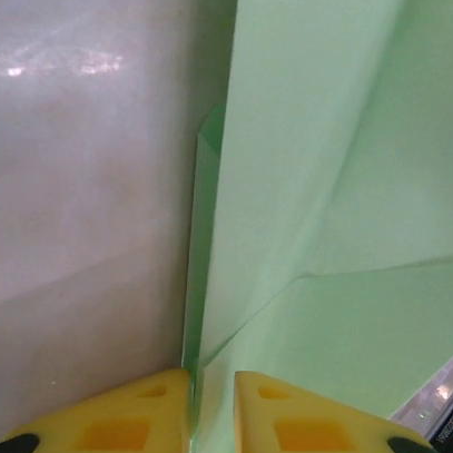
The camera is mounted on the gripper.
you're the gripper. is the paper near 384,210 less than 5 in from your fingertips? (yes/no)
yes
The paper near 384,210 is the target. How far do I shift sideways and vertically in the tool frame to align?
right: 1.7 in / up: 1.1 in
